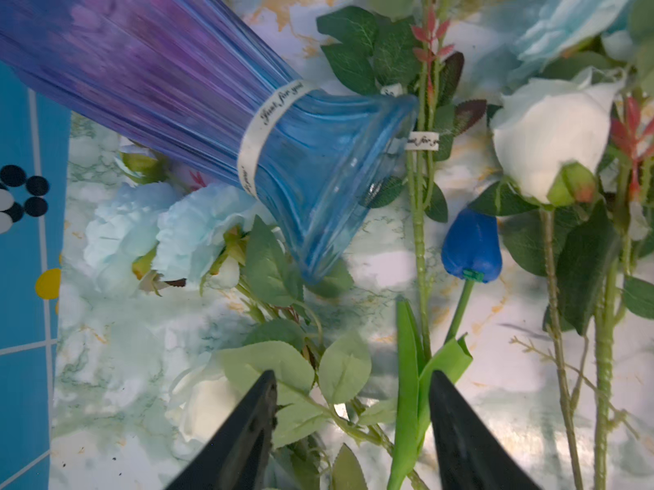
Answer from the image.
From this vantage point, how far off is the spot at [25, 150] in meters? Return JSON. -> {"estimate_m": 0.262}
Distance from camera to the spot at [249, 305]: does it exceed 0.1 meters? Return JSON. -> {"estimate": true}
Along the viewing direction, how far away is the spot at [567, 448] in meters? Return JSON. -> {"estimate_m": 0.172}
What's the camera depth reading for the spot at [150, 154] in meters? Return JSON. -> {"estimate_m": 0.201}
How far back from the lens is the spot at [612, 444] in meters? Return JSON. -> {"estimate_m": 0.166}
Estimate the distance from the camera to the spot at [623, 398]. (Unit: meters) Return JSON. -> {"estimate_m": 0.163}
